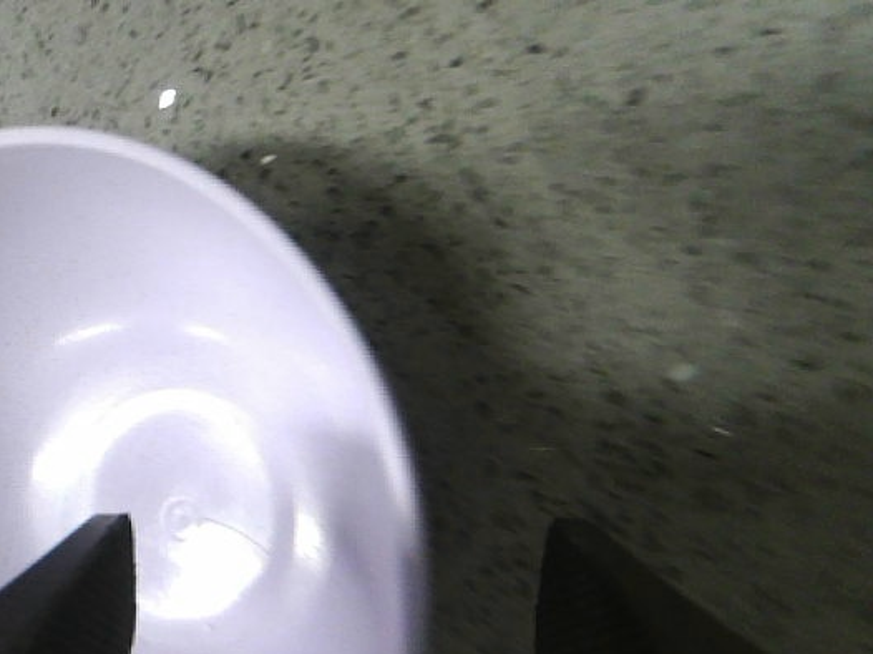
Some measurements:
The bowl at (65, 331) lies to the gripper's left.
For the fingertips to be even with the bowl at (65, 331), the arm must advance 6 centimeters.
